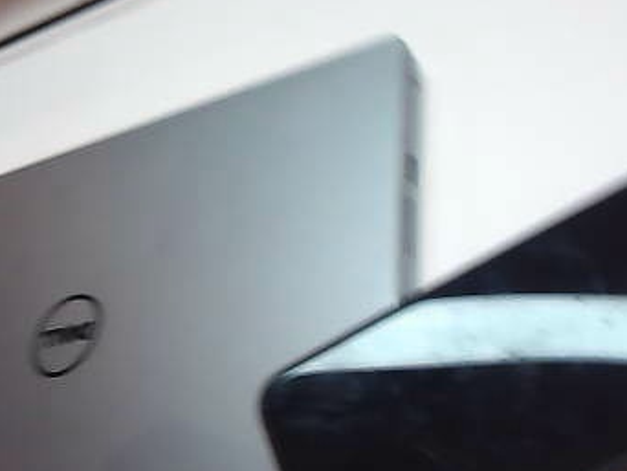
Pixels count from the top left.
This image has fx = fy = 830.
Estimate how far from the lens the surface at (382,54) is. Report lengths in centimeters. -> approx. 35.6 centimetres
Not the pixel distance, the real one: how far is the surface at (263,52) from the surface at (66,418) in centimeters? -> approx. 20.8 centimetres
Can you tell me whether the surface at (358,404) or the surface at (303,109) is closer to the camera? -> the surface at (358,404)
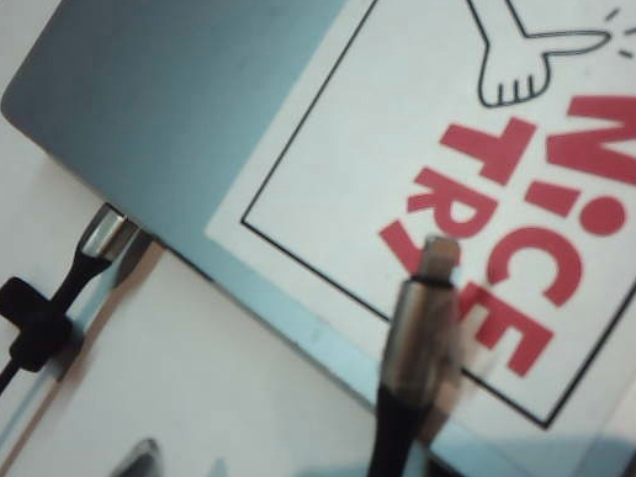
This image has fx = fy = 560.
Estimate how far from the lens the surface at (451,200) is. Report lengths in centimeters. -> approx. 9.9 centimetres
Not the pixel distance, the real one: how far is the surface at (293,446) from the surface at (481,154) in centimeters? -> approx. 7.5 centimetres
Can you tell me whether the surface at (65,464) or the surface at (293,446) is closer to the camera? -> the surface at (293,446)
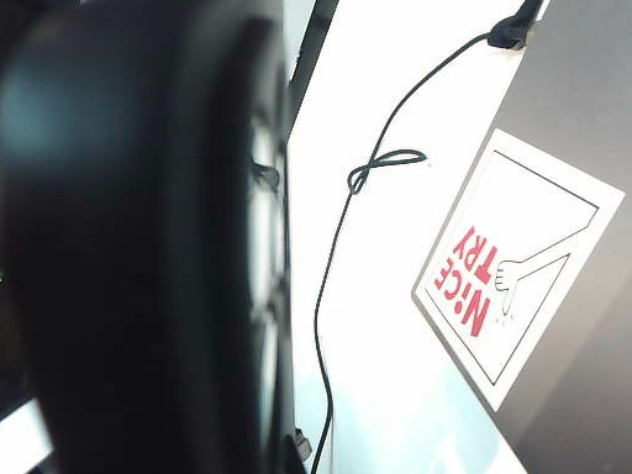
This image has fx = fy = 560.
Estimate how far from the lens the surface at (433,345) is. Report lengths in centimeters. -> approx. 30.2 centimetres
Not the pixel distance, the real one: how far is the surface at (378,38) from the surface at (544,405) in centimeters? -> approx. 43.5 centimetres
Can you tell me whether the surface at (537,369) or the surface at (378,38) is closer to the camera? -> the surface at (537,369)
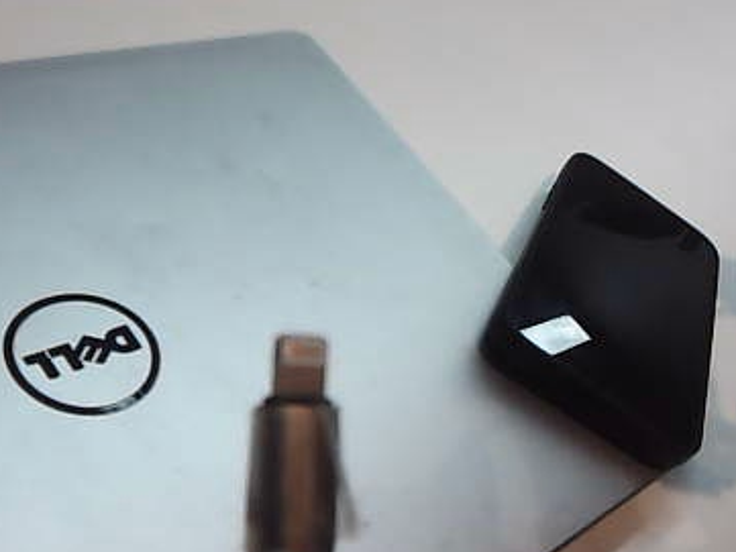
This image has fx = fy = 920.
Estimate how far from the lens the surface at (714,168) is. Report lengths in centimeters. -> approx. 48.8 centimetres
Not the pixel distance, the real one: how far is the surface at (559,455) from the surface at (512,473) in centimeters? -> approx. 2.1 centimetres
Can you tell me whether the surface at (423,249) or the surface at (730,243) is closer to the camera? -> the surface at (423,249)
